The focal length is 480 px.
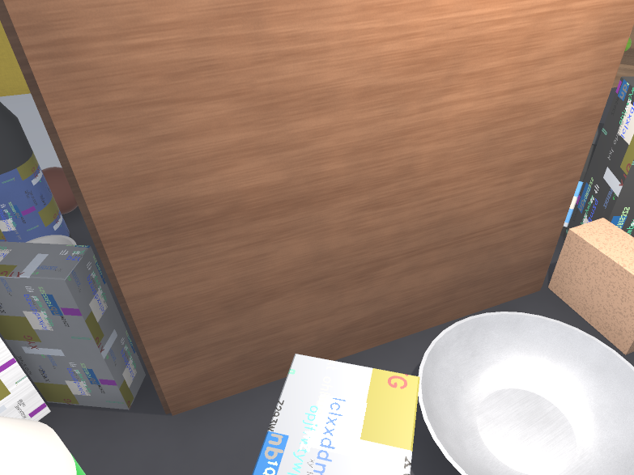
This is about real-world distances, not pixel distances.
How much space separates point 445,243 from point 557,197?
118 millimetres

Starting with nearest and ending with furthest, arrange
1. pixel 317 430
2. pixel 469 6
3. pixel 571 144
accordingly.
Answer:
1. pixel 317 430
2. pixel 469 6
3. pixel 571 144

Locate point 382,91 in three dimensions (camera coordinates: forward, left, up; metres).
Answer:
(0.312, -0.043, 0.096)

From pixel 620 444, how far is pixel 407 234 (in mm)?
231

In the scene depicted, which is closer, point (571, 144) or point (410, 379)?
point (410, 379)

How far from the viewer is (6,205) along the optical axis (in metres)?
0.493

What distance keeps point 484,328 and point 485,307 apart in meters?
0.069

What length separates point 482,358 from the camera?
441 mm

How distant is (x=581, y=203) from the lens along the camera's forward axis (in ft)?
1.796

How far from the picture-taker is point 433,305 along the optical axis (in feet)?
1.548

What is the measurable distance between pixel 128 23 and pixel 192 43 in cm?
3.2

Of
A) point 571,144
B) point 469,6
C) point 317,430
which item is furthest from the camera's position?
point 571,144

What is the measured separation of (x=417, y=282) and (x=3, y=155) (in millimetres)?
421

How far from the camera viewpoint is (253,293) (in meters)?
0.375

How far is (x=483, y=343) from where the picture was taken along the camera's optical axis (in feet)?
1.456

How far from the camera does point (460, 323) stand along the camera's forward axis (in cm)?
43.5

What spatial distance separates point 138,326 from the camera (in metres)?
0.352

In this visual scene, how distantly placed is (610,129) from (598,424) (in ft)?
0.942

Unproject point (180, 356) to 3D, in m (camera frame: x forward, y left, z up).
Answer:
(0.386, 0.110, -0.096)

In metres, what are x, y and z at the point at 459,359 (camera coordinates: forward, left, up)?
(0.434, -0.129, -0.111)

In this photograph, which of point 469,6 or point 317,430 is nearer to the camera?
point 317,430

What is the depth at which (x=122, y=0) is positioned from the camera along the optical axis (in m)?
0.231

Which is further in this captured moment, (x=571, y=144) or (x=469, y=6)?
(x=571, y=144)
